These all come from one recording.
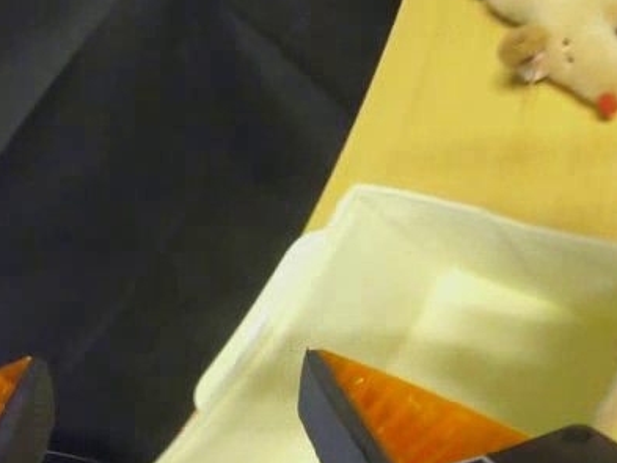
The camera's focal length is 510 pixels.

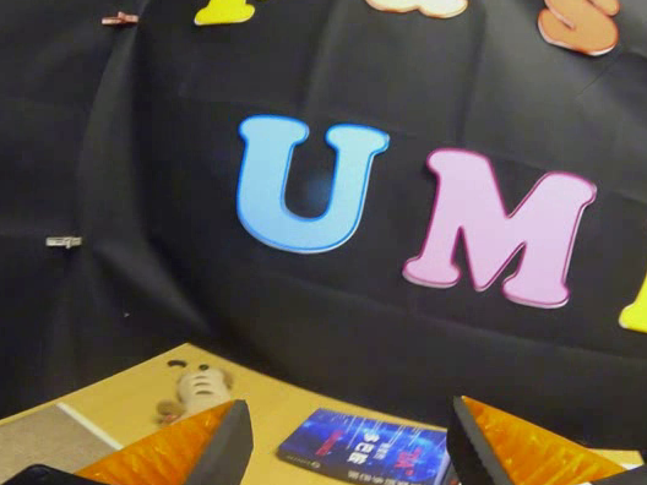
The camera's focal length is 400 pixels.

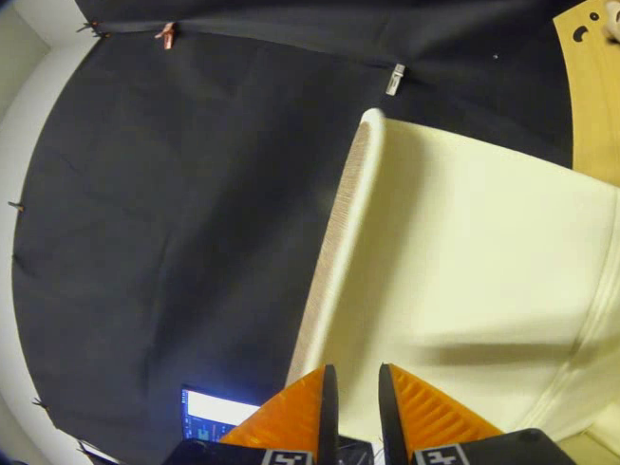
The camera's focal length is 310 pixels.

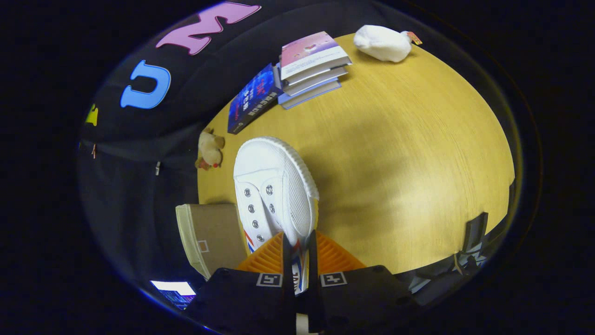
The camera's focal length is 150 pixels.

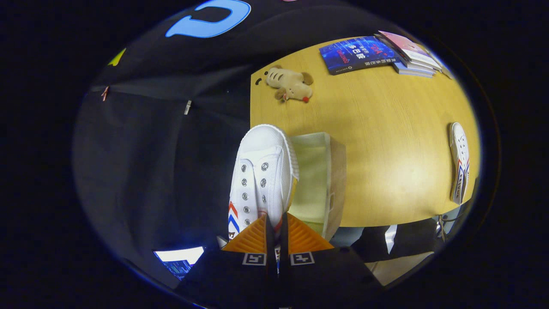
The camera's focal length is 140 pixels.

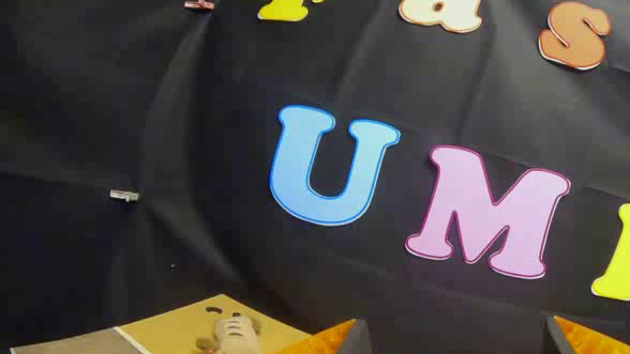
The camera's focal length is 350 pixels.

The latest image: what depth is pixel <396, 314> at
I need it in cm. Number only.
81.3
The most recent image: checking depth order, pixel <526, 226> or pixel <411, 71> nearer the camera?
pixel <526, 226>
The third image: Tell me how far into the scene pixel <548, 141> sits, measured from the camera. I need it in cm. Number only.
65.6
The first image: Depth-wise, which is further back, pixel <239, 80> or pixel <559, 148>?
pixel <239, 80>
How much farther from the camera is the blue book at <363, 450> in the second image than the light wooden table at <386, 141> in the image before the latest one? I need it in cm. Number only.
27.1
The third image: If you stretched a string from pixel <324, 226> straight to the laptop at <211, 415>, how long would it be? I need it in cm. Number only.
60.1
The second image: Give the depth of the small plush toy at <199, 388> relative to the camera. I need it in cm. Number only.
65.5
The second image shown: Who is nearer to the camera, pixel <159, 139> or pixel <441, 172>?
pixel <441, 172>
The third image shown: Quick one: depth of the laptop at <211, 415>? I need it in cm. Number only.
60.3
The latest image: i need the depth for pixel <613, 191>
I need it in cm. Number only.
61.2
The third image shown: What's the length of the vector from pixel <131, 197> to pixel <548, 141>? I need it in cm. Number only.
118.7
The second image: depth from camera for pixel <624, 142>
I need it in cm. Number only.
63.0
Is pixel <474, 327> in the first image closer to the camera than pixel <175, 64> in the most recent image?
yes
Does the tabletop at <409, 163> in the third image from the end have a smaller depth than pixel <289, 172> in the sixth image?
yes
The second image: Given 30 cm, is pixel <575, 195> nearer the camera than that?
no
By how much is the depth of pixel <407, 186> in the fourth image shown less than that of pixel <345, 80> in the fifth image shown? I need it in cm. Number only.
14.1
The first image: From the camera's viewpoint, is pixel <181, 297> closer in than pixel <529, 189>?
no
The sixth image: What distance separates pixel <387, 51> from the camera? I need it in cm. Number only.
89.5
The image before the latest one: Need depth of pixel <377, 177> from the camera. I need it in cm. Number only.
30.2
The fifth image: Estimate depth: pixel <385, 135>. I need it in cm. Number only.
28.8
